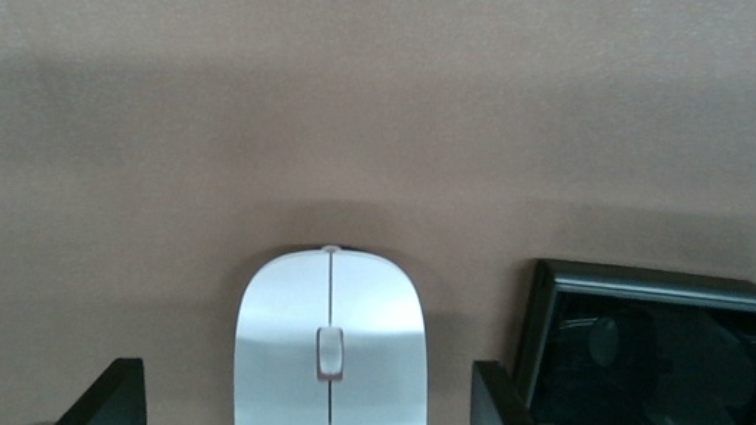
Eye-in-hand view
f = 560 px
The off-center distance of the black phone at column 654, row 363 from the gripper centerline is 10.1 centimeters right.
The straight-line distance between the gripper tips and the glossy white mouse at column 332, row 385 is 1.3 centimeters.
